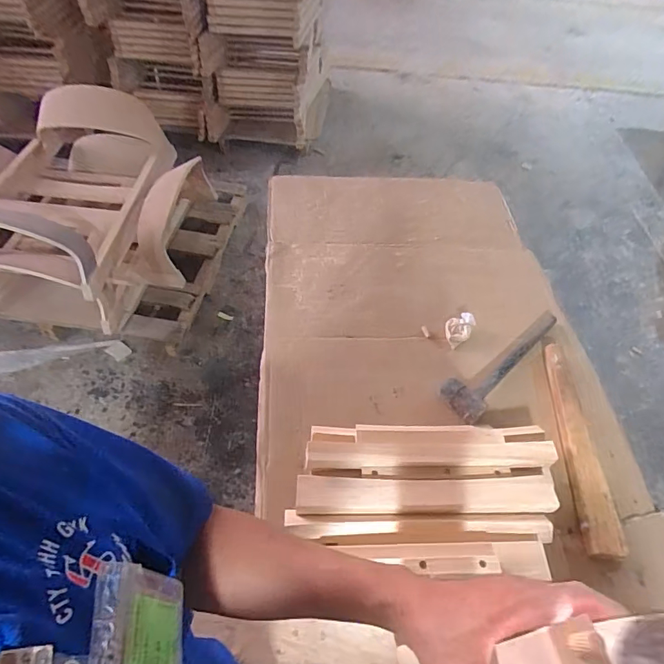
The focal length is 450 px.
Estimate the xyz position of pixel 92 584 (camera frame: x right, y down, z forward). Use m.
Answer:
(-0.125, 0.132, 0.237)

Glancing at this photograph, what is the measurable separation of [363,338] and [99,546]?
644 millimetres

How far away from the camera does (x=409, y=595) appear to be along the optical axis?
0.353 metres

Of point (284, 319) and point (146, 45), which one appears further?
point (146, 45)

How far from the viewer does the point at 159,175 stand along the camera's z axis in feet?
5.790

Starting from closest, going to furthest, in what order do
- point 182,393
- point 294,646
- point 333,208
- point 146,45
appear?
point 294,646 → point 333,208 → point 182,393 → point 146,45

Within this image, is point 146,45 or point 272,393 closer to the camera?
point 272,393

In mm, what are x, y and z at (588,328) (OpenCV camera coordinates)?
(1152, -15, 1983)

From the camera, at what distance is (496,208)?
1.128 meters

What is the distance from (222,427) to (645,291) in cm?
197.1

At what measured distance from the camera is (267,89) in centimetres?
222.8

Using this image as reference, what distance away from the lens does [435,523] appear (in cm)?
62.7

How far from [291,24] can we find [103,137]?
92.5 cm

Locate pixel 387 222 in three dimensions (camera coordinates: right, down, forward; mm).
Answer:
(133, -263, 1057)

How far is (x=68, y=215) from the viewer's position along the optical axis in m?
1.505

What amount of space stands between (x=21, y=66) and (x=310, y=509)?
2417mm

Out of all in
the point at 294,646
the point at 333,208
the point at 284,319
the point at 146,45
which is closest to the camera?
the point at 294,646

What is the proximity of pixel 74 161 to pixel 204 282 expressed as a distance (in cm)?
72.0

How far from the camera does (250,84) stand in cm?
220.9

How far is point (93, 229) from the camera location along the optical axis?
149.1 centimetres

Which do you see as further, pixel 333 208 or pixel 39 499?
pixel 333 208

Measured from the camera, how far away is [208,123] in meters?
2.250

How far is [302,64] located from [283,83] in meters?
0.182
